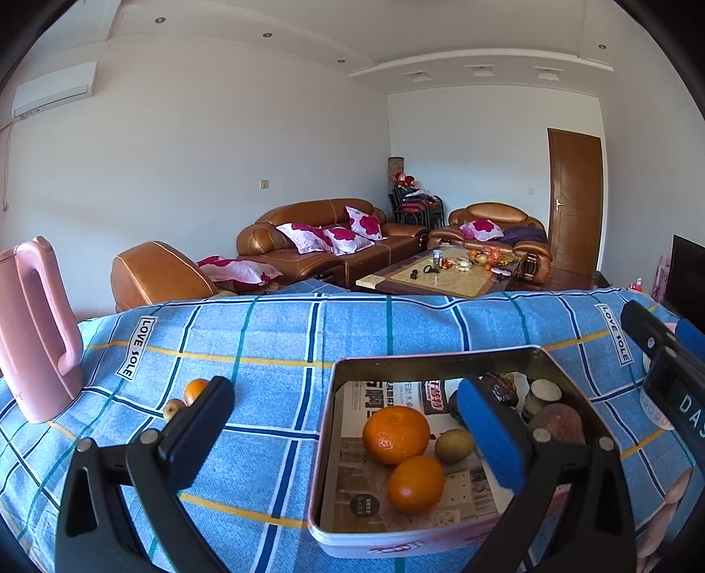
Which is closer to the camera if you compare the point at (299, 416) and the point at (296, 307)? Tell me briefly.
Going with the point at (299, 416).

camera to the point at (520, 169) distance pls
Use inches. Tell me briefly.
That's 115.9 in.

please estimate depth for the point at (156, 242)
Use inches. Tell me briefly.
I'd estimate 41.1 in.

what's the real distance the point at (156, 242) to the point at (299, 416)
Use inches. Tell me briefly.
The distance is about 49.2 in.

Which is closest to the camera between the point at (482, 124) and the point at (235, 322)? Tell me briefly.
the point at (235, 322)

